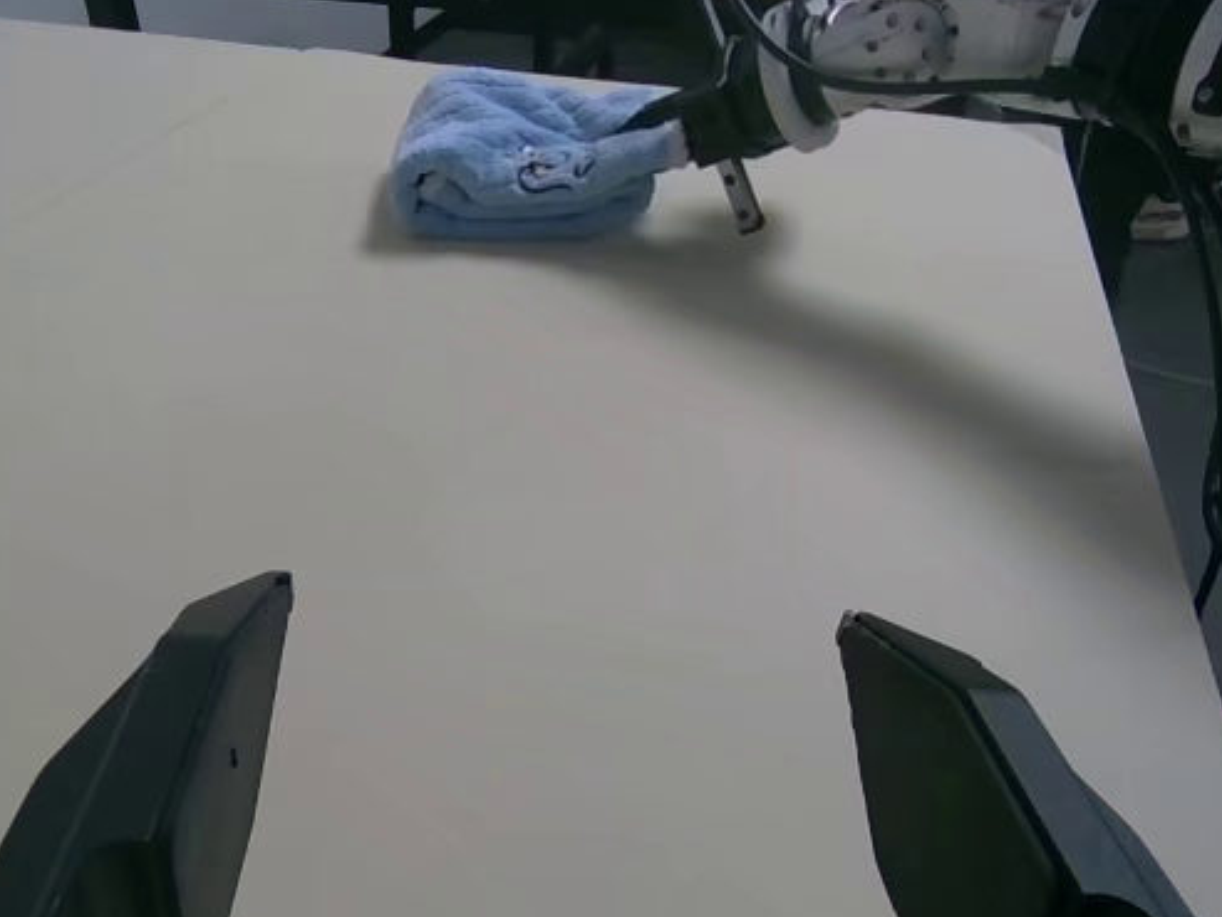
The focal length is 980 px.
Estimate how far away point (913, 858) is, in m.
0.10
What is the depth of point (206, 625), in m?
0.10
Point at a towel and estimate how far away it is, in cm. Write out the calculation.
Position in the image: (511, 154)
Edges: (395, 154), (685, 154)
Apparent size = 685 - 395 = 290 px
Physical size: about 15.1 cm
Distance = focal length * physical size / apparent size = 980 * 15.1 / 290 = 51.0 cm
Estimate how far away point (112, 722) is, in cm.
9.0
